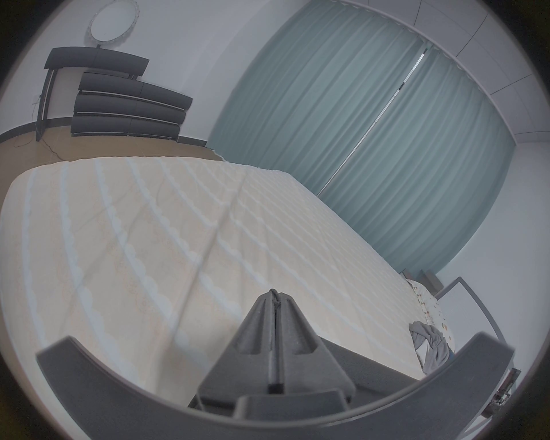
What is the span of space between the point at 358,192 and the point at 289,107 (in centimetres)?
112.2

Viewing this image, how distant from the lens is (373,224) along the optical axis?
1299mm

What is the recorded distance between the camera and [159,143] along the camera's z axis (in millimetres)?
1226

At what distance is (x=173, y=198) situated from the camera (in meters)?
0.270

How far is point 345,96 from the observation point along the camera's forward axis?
108.2 centimetres

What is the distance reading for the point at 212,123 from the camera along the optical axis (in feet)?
5.509

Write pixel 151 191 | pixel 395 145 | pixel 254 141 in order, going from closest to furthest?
pixel 151 191, pixel 395 145, pixel 254 141

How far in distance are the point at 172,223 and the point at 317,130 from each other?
1512 mm

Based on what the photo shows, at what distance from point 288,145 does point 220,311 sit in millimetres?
1568

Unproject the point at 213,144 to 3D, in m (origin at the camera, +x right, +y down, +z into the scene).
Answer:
(-0.830, -1.049, 1.824)

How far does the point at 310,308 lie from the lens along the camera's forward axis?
10.17 inches

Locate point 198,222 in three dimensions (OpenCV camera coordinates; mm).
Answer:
(-144, 3, 268)

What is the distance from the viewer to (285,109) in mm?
1339

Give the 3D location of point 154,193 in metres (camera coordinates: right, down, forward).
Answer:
(-0.235, -0.053, 0.242)

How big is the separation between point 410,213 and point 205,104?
2.519 metres

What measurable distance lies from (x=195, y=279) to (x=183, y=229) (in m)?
0.097

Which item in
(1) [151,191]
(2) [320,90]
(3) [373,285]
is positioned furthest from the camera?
(2) [320,90]

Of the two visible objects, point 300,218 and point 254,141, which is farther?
point 254,141

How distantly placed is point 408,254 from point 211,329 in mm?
1878

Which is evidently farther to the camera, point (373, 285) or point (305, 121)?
point (305, 121)

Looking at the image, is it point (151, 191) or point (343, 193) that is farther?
point (343, 193)

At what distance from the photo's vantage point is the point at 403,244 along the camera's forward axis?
4.007 feet

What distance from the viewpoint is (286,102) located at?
51.58 inches
